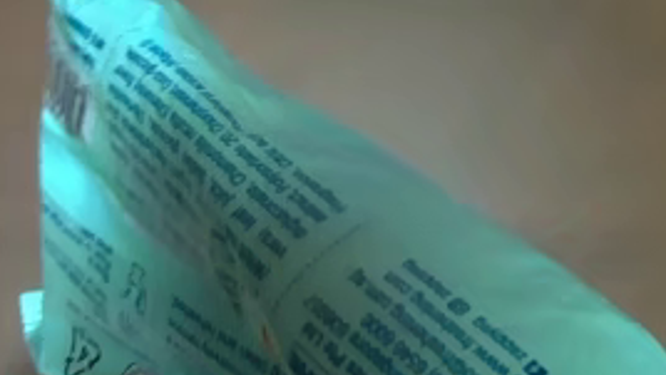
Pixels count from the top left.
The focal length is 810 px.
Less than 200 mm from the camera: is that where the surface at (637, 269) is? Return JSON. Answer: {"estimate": false}
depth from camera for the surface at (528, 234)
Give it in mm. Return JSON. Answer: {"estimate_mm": 335}
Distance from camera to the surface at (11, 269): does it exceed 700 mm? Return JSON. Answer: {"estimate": false}
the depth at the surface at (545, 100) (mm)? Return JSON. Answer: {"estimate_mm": 345}
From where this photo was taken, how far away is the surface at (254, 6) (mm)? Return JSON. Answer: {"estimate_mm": 340}
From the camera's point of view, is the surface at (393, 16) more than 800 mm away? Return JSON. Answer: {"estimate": false}
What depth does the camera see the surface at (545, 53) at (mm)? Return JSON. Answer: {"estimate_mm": 348}
